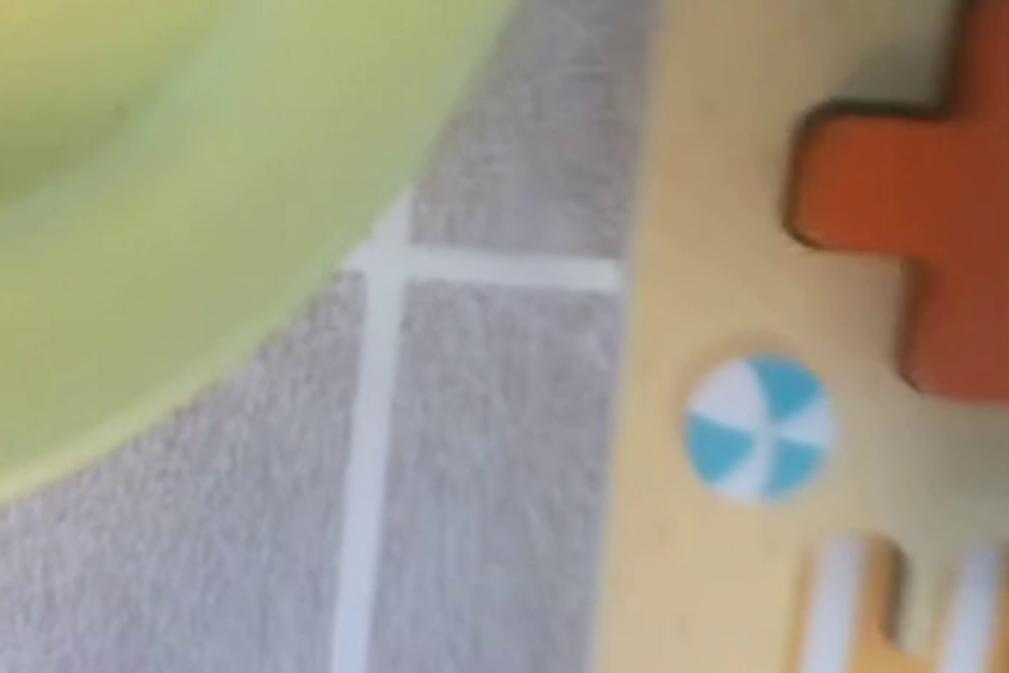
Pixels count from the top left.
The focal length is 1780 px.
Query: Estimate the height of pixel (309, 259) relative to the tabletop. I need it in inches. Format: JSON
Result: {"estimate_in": 1.7}
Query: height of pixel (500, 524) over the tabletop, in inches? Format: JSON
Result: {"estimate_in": 0.0}
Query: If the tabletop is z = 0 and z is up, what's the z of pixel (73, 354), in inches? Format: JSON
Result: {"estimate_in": 1.3}
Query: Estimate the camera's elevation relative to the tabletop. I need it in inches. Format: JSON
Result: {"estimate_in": 6.2}
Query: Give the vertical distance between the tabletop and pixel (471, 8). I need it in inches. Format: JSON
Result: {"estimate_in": 1.8}
